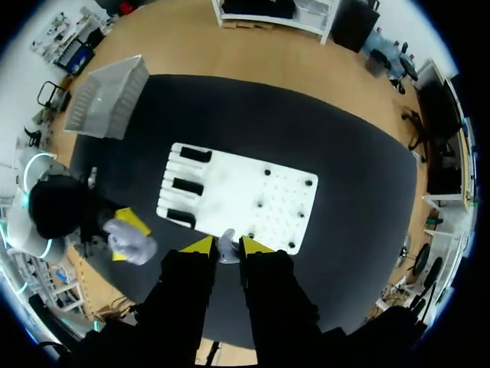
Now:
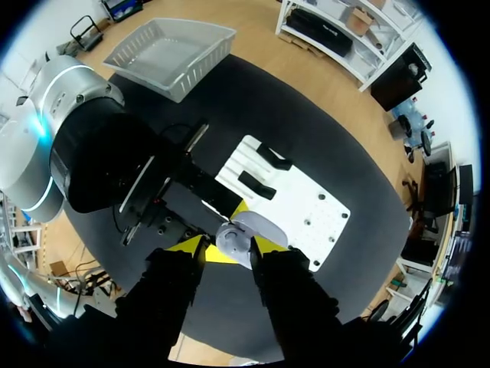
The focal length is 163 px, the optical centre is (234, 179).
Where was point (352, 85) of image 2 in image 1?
[313, 41]
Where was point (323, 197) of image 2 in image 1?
[269, 172]
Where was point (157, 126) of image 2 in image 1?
[114, 165]
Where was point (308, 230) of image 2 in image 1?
[267, 212]
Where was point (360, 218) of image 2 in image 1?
[333, 179]
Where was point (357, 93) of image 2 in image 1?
[321, 47]
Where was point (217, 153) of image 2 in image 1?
[158, 169]
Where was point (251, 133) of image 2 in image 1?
[179, 139]
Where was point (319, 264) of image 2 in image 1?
[296, 245]
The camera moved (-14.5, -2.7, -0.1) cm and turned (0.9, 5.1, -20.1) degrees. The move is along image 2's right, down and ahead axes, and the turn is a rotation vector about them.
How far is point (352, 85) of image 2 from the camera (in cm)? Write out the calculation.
Same point in image 1: (313, 41)
Lens distortion: too large to triangulate
Estimated depth ~ 120.2 cm
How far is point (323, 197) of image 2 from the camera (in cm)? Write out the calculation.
Same point in image 1: (269, 172)
Lens distortion: too large to triangulate
Estimated depth ~ 29.1 cm
